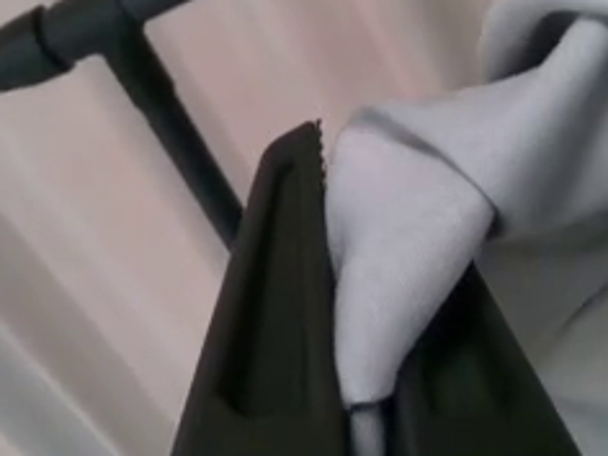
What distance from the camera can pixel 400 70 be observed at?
3.884 ft

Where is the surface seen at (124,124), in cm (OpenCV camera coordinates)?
(-25.6, -14.7, 117.0)

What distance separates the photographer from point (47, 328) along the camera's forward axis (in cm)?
144.4

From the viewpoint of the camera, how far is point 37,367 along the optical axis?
1453 millimetres

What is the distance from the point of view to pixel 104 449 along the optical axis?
1.58 metres

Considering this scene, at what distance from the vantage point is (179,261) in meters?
1.36

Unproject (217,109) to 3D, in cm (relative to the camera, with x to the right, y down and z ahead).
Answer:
(-13.0, -17.7, 123.0)

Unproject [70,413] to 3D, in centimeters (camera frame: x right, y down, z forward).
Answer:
(-43.7, 34.7, 155.3)

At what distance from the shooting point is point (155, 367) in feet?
5.05

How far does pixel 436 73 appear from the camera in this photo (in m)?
1.17

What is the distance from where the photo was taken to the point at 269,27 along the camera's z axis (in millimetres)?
1141

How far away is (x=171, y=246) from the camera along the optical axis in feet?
4.40
